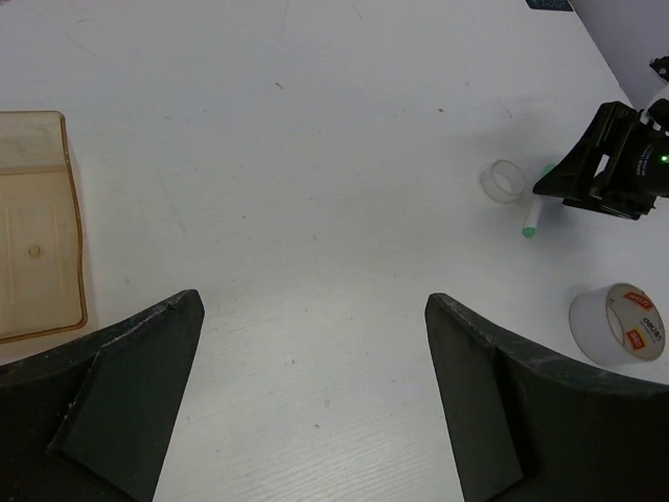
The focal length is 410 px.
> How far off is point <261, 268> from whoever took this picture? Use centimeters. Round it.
37cm.
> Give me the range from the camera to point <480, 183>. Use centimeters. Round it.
49cm.
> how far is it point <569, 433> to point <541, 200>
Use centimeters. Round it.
52cm.
